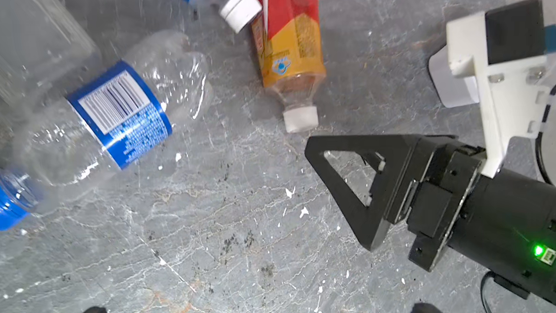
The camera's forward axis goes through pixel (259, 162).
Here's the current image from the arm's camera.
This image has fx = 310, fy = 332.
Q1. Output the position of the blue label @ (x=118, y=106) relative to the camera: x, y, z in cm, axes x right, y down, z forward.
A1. (-8.7, -2.5, 18.8)

